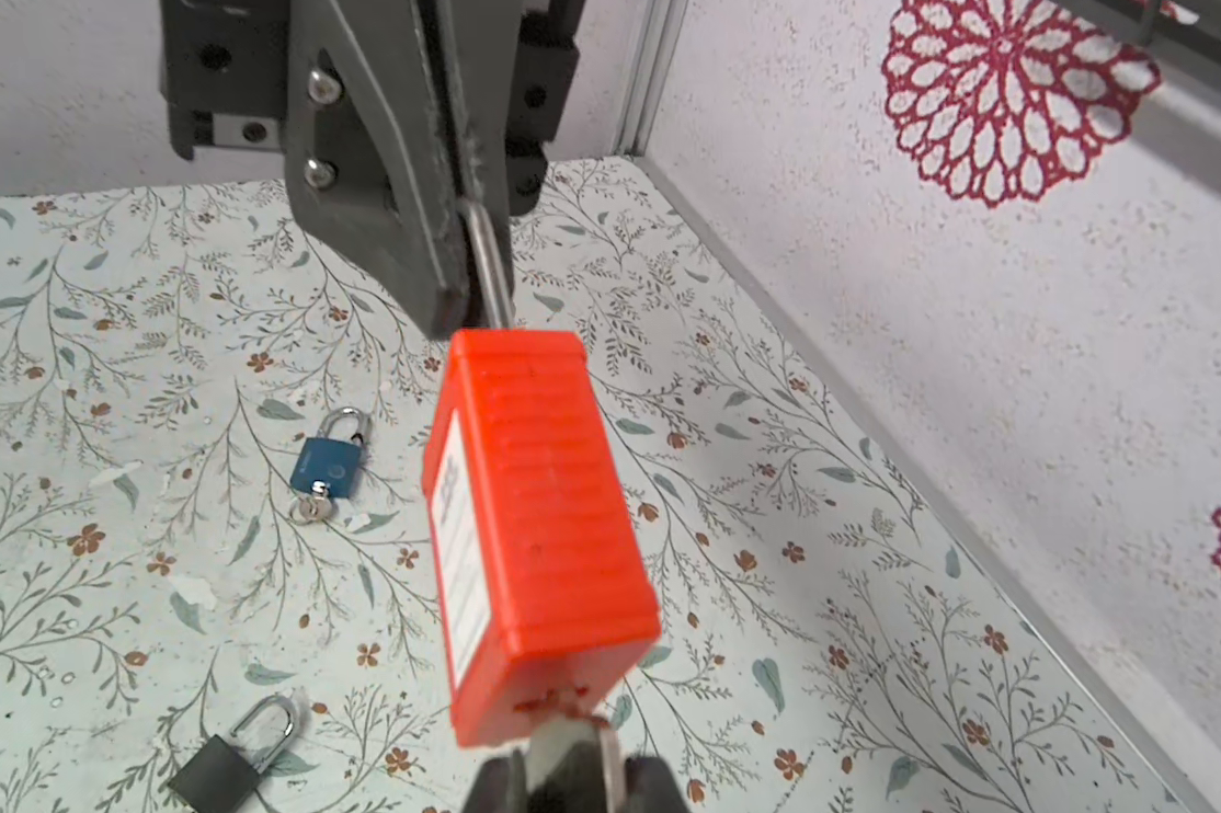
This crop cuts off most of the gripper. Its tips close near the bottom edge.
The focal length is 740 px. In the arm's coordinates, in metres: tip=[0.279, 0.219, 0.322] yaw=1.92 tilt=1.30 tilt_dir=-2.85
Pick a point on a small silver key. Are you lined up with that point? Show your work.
Small silver key: at (574, 767)
Going straight down, the gripper lands at: (568, 798)
Error right in the picture ≈ 0.000 m
Error up in the picture ≈ 0.000 m
Picture right, in the arm's axes = (cos(yaw), sin(yaw)) = (cos(1.92), sin(1.92)) = (-0.342, 0.940)
Picture up, in the arm's axes = (-sin(yaw), cos(yaw)) = (-0.940, -0.342)
Move = error right * picture right + error up * picture up = 0.000 * (-0.342, 0.940) + 0.000 * (-0.940, -0.342) = (0.000, 0.000) m
New position = tip + move = (0.279, 0.219) + (0.000, 0.000) = (0.279, 0.219) m
Length of the move = sqrt(0.000^2 + 0.000^2) = 0.000 m
Lined up (within 0.02 m)? 0.000 < 0.02, so yes
